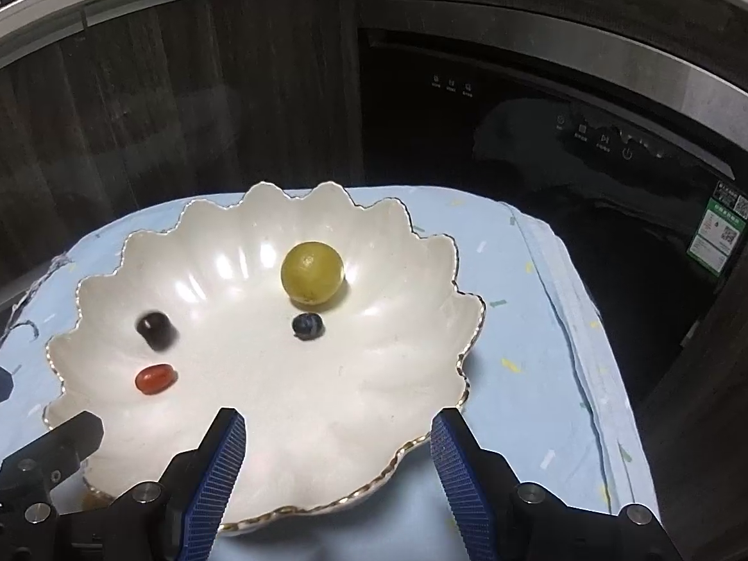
Kindly provide the distance between the black dishwasher at (651, 209) and the white scalloped bowl at (337, 406). I need it in inches.
The direct distance between the black dishwasher at (651, 209) and the white scalloped bowl at (337, 406) works out to 13.9 inches.
0.8 inches wide hole, the yellow-green fruit at (312, 267) pass or not
No.
I need the actual distance from the yellow-green fruit at (312, 267) to the blueberry at (308, 325), not the on-screen one. I need it in inches.
The direct distance between the yellow-green fruit at (312, 267) and the blueberry at (308, 325) works out to 1.7 inches.
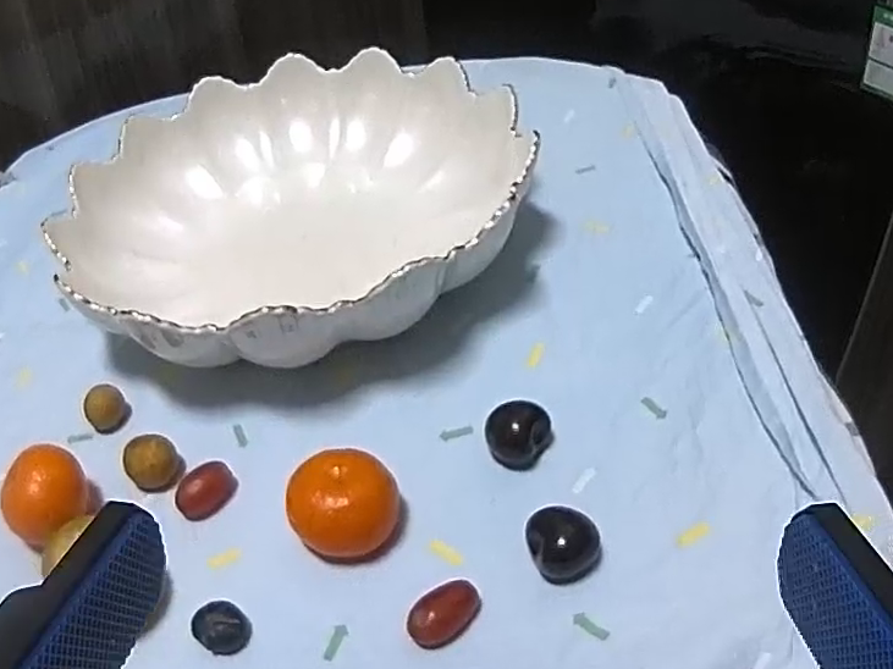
Kindly provide the distance between the white scalloped bowl at (280, 221) and the mandarin at (341, 497). I need it in inches.
The direct distance between the white scalloped bowl at (280, 221) and the mandarin at (341, 497) works out to 9.6 inches.
0.7 inches wide hole, the mandarin at (341, 497) pass or not
No.
